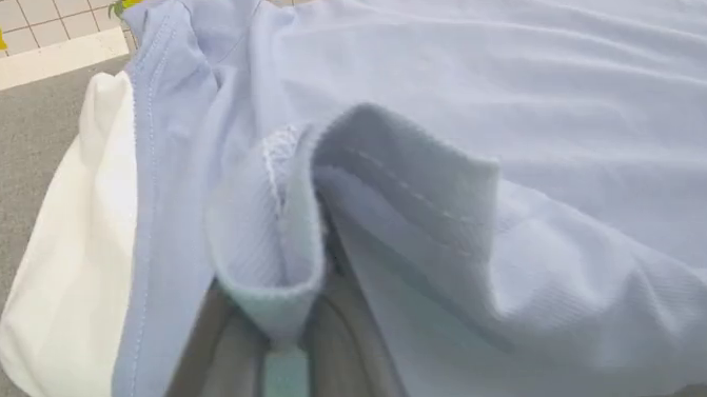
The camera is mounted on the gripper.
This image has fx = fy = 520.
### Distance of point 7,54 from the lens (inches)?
Roughly 28.5 inches from the viewpoint.

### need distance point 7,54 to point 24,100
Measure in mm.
Around 547 millimeters, point to point.

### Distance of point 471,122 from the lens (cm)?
Somewhere near 26.9 centimeters.

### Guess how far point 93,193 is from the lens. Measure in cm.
Somewhere near 21.6 centimeters.

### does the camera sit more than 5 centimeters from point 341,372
yes

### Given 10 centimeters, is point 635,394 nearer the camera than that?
no

